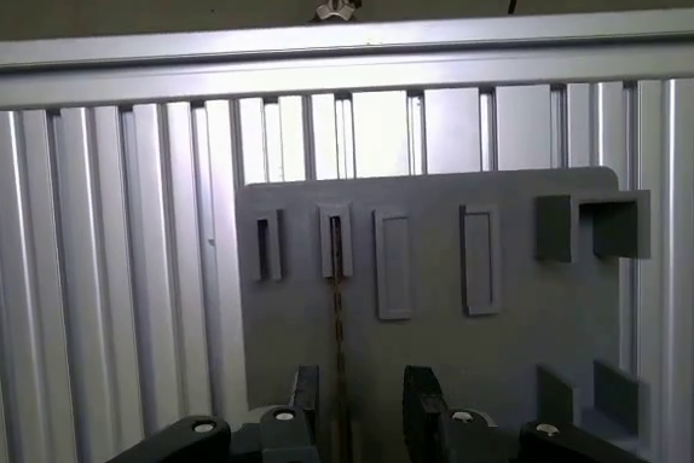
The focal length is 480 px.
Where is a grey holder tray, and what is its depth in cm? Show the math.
Pixel: (478, 281)
Edge pixels: (246, 348), (618, 328)
Apparent size = √((618 − 246)² + (348 − 328)²) = 373 px
Actual size ≈ 20.5 cm
Depth = focal length × actual size ÷ apparent size = 480 × 20.5 ÷ 373 = 26.4 cm
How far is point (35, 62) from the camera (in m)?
0.254
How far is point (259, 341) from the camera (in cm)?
26.2
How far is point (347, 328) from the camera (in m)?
0.260
